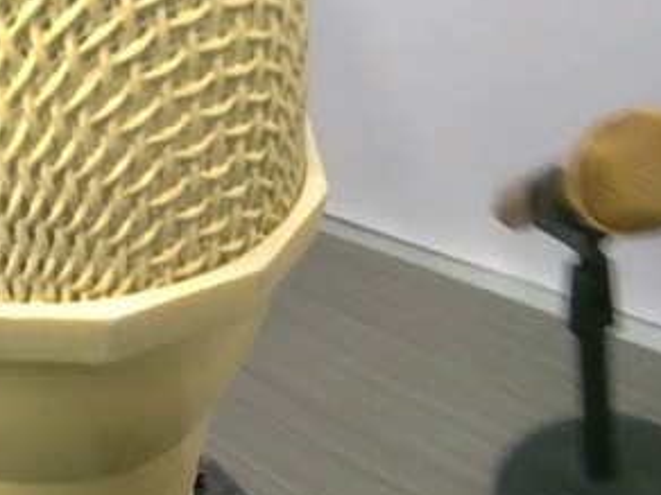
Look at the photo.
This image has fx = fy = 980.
Prompt: Say which is more distant from the camera: the spot at pixel (465,127) or the spot at pixel (69,132).
Response: the spot at pixel (465,127)

Prompt: At what distance from the camera does the spot at pixel (189,91) appear?
Response: approx. 7.6 cm

Prompt: The cream-yellow microphone at (48,141) or the spot at pixel (535,360): which one is farther away from the camera?
Response: the spot at pixel (535,360)

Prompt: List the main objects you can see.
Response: Two microphones and a black stand

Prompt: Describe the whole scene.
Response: A cream-yellow microphone with a woven mesh head fills the left side, very close to the camera. To the right, a blurry gold microphone is mounted on a black stand with a round base. They are in front of a grey, wood-grained surface and a plain whitish wall.

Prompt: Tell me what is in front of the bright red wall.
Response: The wall is whitish, not red.

